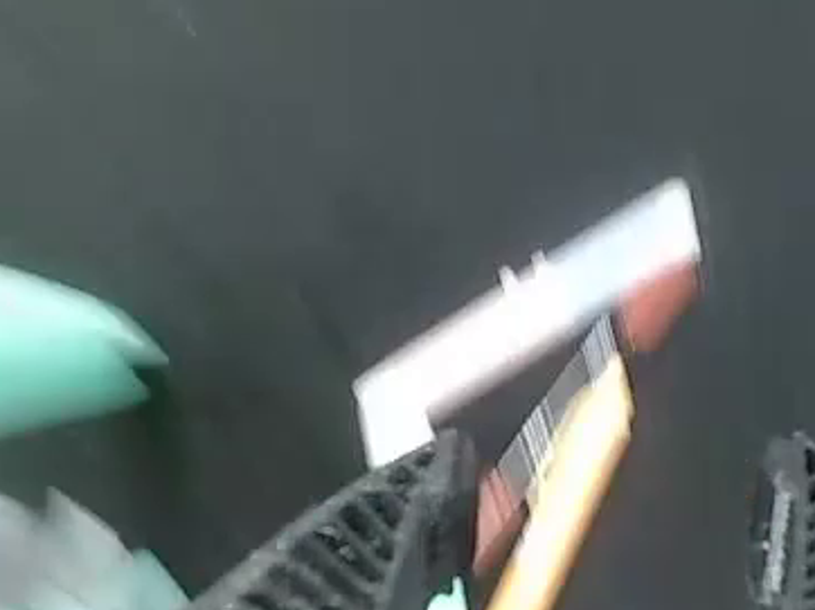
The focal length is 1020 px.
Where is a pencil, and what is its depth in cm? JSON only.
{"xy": [597, 426], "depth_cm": 34.8}
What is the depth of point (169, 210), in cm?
35.6
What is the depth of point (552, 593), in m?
0.325
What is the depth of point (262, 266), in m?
0.353
